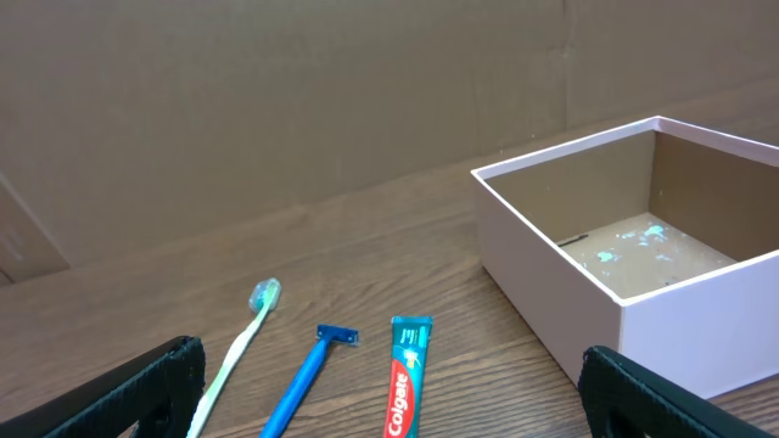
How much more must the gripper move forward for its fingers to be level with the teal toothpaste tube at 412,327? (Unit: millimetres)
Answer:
188
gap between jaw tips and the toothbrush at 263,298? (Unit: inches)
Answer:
13.6
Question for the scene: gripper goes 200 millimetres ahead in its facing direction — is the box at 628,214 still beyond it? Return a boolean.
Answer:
true
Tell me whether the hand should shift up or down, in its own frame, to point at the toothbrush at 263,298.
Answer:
down
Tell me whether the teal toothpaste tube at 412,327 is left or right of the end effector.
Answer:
right
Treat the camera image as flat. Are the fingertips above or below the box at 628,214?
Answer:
below
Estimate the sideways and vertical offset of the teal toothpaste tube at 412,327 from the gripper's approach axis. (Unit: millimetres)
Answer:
right by 18, then down by 155
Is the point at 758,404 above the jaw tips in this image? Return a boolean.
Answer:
false
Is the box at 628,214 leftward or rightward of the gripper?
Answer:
right
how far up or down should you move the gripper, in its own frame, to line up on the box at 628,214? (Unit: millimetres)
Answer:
down by 100
